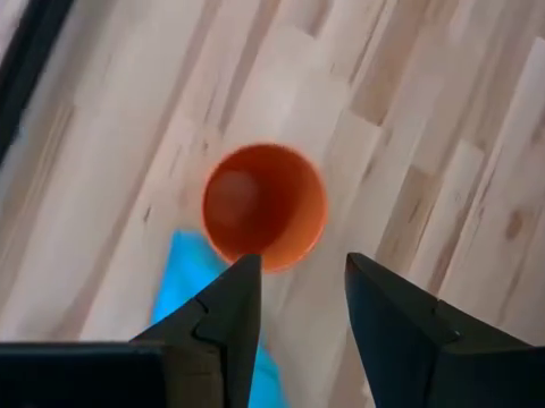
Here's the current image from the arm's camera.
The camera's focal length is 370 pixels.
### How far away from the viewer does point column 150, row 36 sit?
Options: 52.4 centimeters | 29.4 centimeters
29.4 centimeters

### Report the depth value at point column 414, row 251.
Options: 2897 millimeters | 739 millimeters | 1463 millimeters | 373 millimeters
373 millimeters

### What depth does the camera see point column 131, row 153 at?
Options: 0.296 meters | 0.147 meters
0.296 meters

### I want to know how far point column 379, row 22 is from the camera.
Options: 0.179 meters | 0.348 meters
0.348 meters

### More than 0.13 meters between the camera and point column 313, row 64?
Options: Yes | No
Yes

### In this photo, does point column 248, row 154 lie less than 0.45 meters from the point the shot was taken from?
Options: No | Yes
Yes

